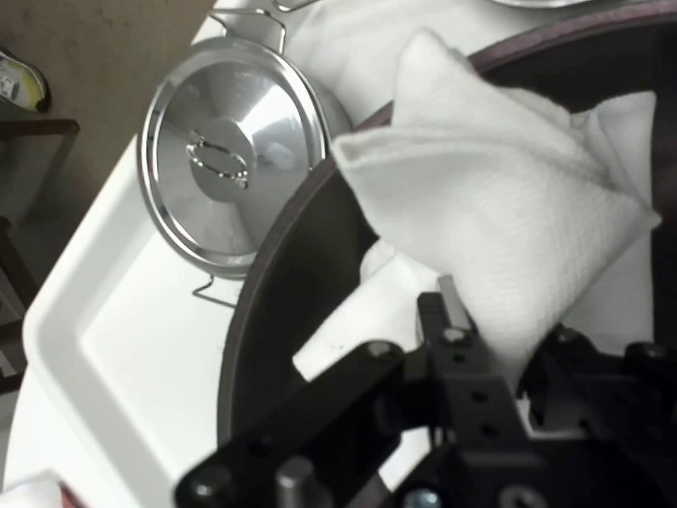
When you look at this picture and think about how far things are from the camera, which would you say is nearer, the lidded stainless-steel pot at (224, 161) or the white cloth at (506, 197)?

white cloth

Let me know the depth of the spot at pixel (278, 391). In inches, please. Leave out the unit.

9.4

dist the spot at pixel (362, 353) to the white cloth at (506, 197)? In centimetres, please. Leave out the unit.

5.5

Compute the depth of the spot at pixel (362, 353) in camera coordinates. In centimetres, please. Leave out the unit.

12.0

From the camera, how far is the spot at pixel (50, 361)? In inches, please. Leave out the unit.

13.5

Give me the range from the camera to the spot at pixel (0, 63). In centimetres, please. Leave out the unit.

156.5

